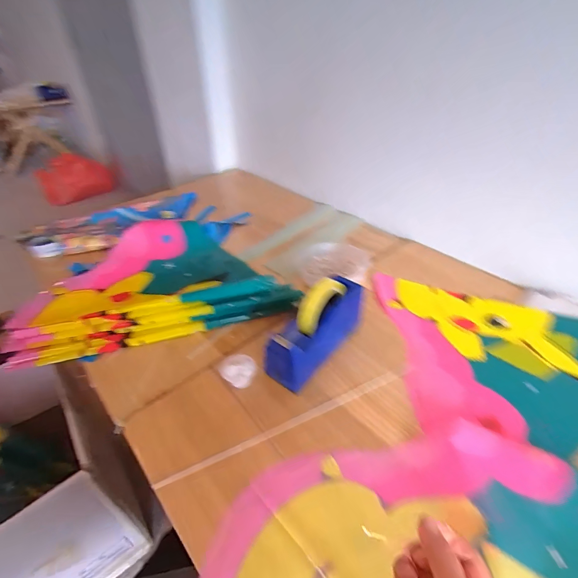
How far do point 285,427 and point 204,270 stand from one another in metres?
0.448

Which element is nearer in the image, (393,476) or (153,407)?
(393,476)

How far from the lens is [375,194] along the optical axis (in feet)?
5.998

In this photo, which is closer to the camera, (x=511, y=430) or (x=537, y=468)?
(x=537, y=468)

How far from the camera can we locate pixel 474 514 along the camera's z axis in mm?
384

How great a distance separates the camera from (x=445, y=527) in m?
0.275

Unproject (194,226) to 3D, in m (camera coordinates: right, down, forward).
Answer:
(-0.253, -0.169, 0.887)

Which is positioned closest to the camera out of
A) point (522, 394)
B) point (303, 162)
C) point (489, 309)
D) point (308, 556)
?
point (308, 556)

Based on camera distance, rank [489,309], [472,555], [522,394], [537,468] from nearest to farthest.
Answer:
[472,555] → [537,468] → [522,394] → [489,309]

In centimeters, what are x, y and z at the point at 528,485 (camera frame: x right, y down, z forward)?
(29.1, 23.9, 40.2)

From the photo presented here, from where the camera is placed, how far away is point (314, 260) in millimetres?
800

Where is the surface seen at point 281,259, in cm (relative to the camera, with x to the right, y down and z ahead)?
(-1.8, -7.2, 81.6)

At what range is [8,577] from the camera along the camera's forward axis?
0.540 m

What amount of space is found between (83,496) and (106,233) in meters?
0.672

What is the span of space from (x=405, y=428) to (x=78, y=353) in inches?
22.64

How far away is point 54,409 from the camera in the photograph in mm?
812

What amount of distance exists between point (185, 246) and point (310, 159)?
101.2 centimetres

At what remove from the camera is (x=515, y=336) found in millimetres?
611

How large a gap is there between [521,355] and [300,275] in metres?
0.463

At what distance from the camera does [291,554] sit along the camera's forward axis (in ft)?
1.202

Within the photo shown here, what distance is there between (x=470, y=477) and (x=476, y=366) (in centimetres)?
20.5

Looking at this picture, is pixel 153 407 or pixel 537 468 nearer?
pixel 537 468

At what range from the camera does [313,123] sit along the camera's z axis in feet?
4.574
